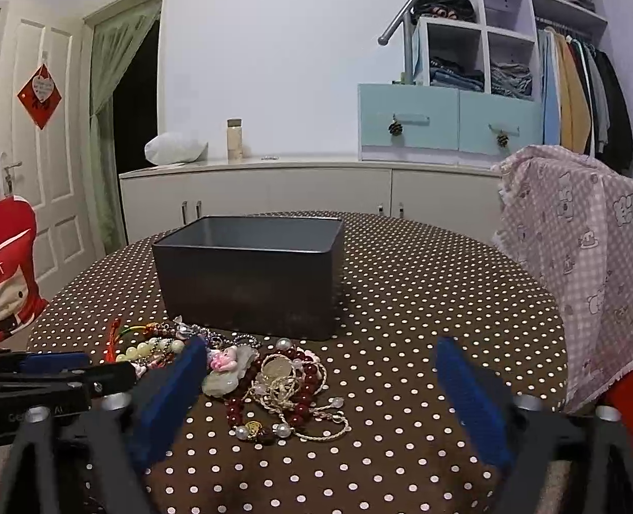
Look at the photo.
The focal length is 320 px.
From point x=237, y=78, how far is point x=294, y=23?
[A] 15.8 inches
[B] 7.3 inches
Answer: A
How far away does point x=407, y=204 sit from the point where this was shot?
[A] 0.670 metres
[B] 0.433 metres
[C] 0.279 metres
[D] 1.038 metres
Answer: D
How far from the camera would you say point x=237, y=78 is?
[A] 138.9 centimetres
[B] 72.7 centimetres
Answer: A
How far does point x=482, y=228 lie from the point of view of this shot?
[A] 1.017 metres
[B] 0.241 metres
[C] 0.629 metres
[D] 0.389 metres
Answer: A
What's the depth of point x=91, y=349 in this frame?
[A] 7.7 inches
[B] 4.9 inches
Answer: A
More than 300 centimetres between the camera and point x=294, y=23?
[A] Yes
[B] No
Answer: B
